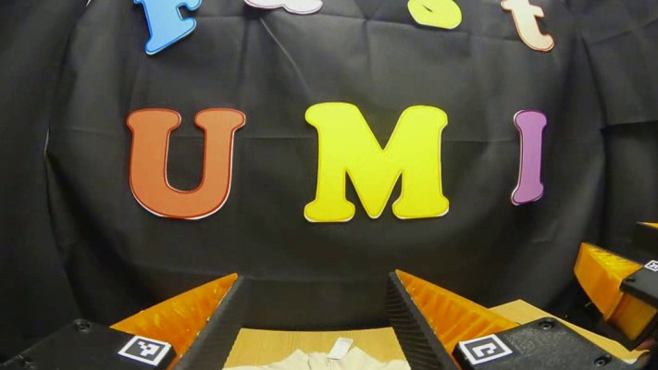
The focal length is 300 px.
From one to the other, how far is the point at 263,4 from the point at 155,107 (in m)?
0.408

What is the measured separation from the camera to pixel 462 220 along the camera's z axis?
689 mm

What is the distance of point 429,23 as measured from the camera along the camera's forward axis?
2.145ft

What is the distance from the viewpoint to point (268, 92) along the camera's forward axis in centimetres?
63.8

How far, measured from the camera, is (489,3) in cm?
65.5

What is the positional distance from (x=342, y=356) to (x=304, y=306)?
0.618ft

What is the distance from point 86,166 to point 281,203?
53.2 centimetres

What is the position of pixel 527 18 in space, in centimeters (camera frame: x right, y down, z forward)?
(66.7, -59.0, 65.9)

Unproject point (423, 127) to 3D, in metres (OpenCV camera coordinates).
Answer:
(0.226, -0.152, 0.667)

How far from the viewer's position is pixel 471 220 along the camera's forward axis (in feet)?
2.272

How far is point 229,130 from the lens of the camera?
63.7 centimetres

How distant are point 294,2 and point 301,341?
0.943 meters

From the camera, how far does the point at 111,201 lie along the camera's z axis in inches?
24.05

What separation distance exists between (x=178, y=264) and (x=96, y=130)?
444mm

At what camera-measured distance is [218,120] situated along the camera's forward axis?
0.632 metres

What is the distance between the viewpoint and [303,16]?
2.043 feet

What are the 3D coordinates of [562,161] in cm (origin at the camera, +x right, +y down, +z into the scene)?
(71.7, -5.6, 70.2)

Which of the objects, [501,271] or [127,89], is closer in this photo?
[127,89]

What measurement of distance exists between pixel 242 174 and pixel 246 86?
0.764 ft
